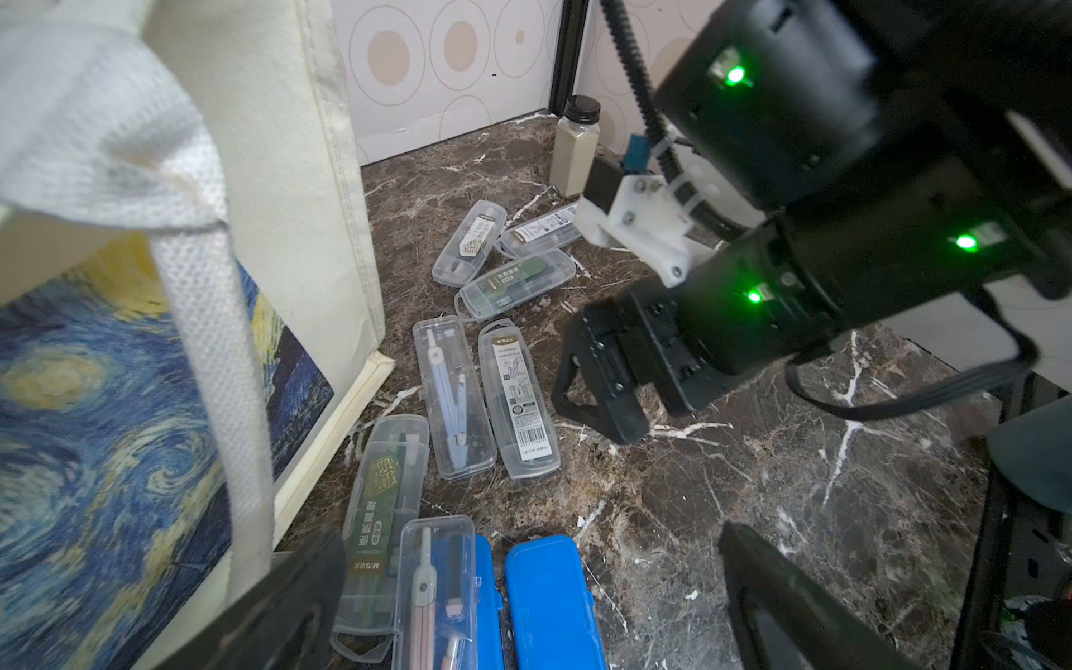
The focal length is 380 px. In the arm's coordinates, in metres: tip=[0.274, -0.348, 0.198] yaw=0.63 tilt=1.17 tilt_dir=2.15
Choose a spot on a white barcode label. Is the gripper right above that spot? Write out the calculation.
White barcode label: at (526, 420)
Going straight down, the gripper lands at: (494, 616)
Gap right in the picture: about 0.017 m
Gap up in the picture: about 0.120 m
Picture right, in the arm's axes = (cos(yaw), sin(yaw)) = (cos(0.63), sin(0.63)) = (0.808, 0.589)
Picture up, in the arm's axes = (-sin(yaw), cos(yaw)) = (-0.589, 0.808)
Move = gap right * picture right + gap up * picture up = 0.017 * (0.808, 0.589) + 0.120 * (-0.589, 0.808) = (-0.057, 0.107) m
Goal = tip + move = (0.274, -0.348) + (-0.057, 0.107) = (0.217, -0.241) m
Distance to move = sqrt((-0.057)^2 + 0.107^2) = 0.121 m
Lined up (within 0.02 m)? 0.121 >= 0.02, so no
